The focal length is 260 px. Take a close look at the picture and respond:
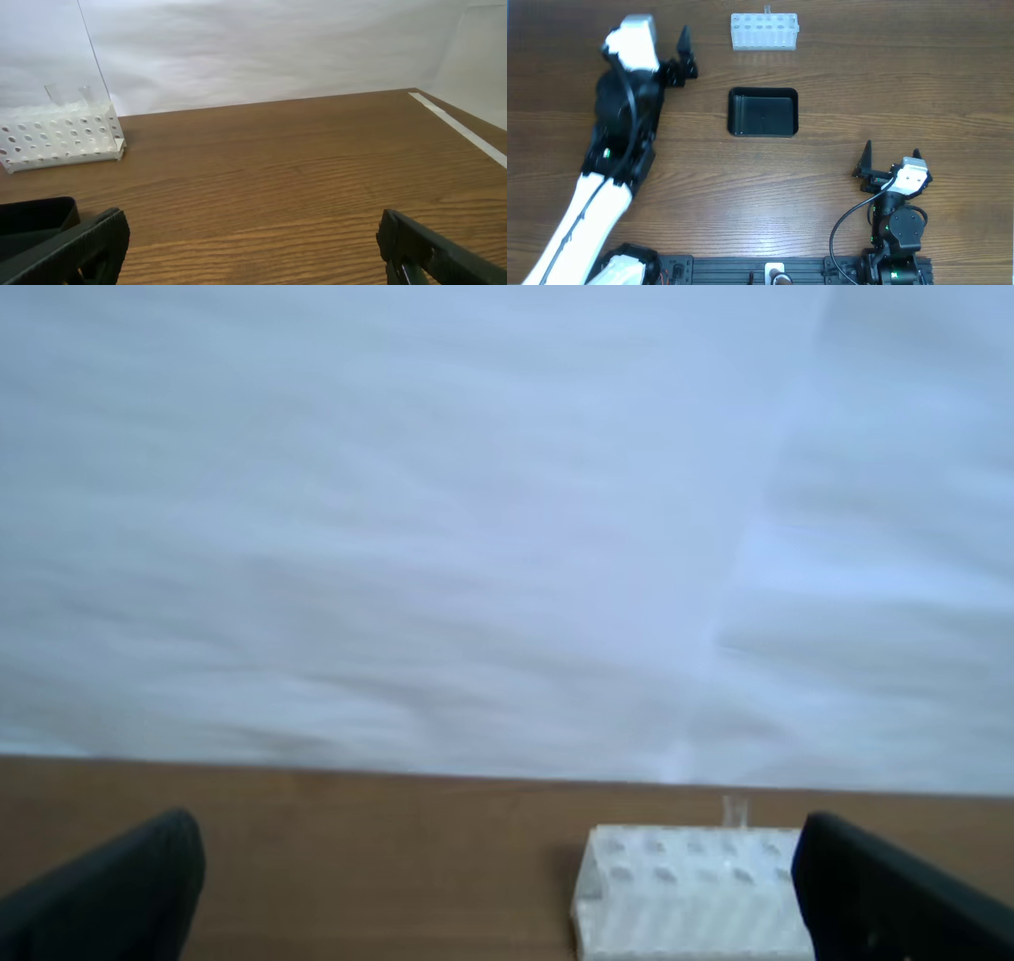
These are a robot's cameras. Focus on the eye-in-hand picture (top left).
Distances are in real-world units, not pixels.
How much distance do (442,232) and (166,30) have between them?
57.1 cm

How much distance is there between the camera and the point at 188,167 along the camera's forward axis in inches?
16.61

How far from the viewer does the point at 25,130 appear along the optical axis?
0.399 metres

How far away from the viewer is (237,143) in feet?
1.581

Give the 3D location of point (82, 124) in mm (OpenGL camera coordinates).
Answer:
(-273, 33, -410)

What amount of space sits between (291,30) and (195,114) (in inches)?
11.23

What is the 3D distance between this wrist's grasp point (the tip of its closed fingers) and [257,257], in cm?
20.4

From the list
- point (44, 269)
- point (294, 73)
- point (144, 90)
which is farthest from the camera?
point (294, 73)

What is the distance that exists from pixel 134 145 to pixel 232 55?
0.923ft

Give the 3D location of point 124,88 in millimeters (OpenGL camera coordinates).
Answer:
(-287, 125, -573)

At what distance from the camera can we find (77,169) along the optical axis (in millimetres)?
430

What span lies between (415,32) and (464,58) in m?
0.138

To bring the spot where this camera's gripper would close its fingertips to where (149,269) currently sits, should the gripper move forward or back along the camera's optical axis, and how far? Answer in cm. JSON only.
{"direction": "forward", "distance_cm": 17.2}

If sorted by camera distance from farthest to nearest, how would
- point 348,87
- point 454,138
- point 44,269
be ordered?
point 348,87 > point 454,138 > point 44,269

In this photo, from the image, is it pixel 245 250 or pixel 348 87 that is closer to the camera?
pixel 245 250

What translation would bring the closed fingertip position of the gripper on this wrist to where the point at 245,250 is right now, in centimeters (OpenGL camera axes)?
(-1.0, -8.8, -18.9)

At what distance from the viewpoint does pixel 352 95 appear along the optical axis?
663 mm

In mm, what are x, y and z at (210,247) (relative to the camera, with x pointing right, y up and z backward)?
(-49, -115, -291)

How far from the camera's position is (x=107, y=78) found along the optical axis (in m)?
0.556

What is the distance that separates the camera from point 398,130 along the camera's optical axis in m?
0.506

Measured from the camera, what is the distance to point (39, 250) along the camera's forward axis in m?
0.063

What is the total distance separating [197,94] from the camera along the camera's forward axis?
0.609 meters

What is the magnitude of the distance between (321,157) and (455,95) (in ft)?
1.579

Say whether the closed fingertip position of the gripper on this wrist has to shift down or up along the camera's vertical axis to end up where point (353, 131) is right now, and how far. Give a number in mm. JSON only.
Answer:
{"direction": "up", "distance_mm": 55}

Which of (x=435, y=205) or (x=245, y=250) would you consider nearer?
(x=245, y=250)

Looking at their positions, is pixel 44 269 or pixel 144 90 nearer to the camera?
pixel 44 269

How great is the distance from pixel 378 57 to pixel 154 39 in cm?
52.0
